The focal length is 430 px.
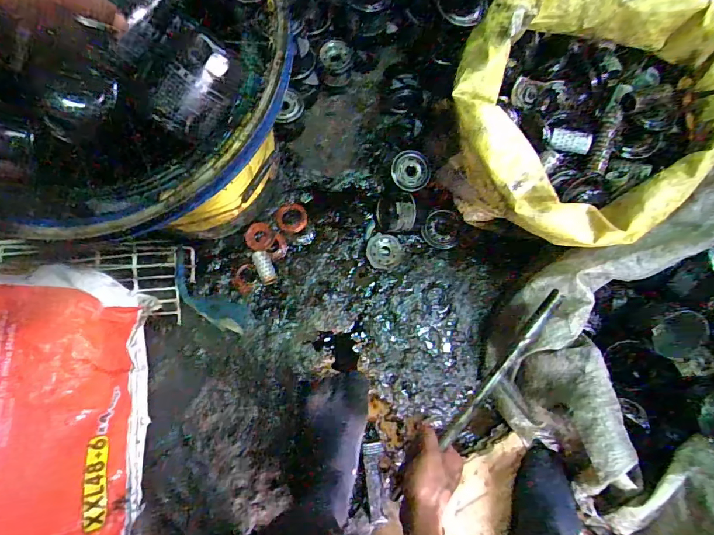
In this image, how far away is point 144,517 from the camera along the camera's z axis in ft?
2.112

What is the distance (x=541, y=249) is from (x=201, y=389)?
0.569m

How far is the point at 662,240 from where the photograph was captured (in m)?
0.539

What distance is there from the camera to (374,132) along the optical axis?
756 mm

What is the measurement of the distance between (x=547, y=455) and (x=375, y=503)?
0.879 ft

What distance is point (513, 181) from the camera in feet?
1.664

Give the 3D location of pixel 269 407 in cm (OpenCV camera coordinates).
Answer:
(-13.9, 22.4, 68.7)

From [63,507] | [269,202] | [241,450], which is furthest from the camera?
[269,202]

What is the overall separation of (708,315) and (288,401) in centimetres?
60.8

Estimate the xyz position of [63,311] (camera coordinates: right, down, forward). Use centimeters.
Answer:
(-33.3, 5.0, 49.0)

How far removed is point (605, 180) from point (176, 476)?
752 millimetres

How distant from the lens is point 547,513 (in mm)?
616

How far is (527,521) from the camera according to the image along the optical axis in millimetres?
616

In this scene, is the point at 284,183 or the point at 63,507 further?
the point at 284,183

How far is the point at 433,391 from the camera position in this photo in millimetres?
698

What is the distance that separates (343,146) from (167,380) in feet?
1.612

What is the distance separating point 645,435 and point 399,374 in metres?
0.337

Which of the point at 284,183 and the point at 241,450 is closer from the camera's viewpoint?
the point at 241,450

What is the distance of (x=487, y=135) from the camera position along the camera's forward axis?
508mm

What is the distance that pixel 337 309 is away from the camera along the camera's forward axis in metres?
0.722

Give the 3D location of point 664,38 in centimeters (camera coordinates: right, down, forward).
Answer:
(38.4, -28.7, 54.0)

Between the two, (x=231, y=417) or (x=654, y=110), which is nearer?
(x=654, y=110)

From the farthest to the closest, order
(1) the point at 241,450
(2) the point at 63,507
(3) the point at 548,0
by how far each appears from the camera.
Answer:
(1) the point at 241,450 → (3) the point at 548,0 → (2) the point at 63,507
